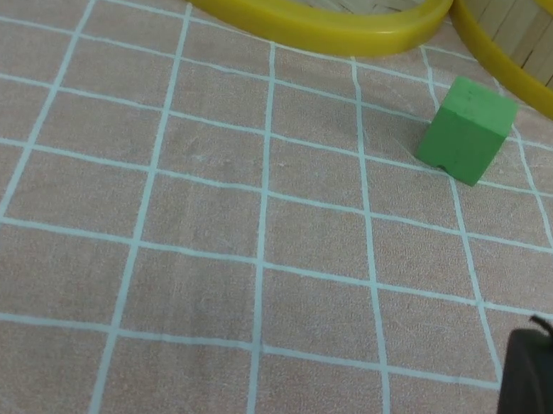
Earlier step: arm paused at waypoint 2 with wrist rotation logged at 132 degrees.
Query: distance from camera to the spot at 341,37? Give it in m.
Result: ~0.358 metres.
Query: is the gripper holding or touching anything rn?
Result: No, nothing
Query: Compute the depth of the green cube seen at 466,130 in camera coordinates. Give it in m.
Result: ~0.304 metres.
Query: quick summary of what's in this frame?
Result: A green block sits on a brown surface with a light blue grid, with yellow-rimmed round objects at the top edge and part of a black object at the lower right.
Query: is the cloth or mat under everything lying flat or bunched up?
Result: Lying flat
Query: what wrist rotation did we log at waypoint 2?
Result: The wrist rotation logged at waypoint 2 was 132 degrees.
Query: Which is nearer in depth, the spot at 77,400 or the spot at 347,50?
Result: The spot at 77,400.
